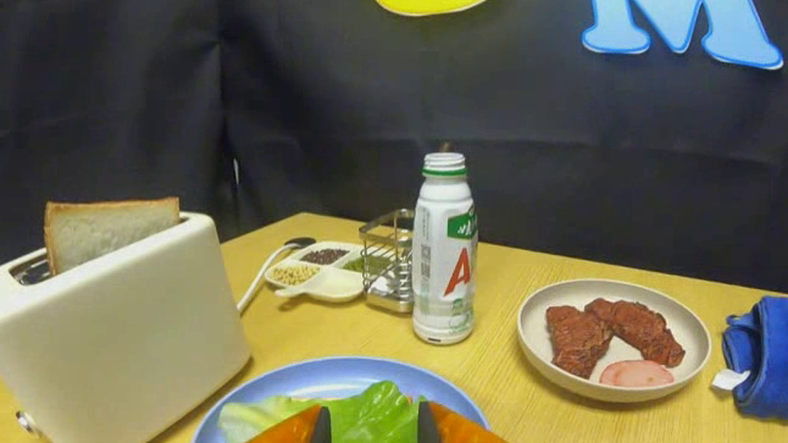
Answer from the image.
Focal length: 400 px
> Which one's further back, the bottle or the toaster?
The bottle is further.
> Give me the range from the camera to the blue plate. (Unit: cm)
Looks like 31.4 cm.
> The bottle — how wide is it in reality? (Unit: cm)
Around 5.9 cm, I'd say.
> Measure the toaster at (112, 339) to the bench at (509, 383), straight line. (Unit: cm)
Just about 32.0 cm.
